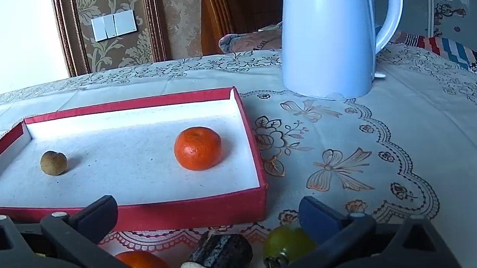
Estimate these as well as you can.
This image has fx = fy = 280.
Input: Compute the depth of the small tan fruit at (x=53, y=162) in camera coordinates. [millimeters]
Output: 260 millimeters
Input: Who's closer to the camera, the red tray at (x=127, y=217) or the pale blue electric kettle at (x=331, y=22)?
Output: The red tray
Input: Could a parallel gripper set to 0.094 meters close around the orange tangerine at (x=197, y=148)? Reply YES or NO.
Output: YES
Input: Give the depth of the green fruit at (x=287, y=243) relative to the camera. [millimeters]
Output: 135 millimeters
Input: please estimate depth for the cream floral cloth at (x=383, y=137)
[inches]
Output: 10.0 inches
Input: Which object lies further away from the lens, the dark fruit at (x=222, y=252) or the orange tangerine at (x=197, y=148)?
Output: The orange tangerine
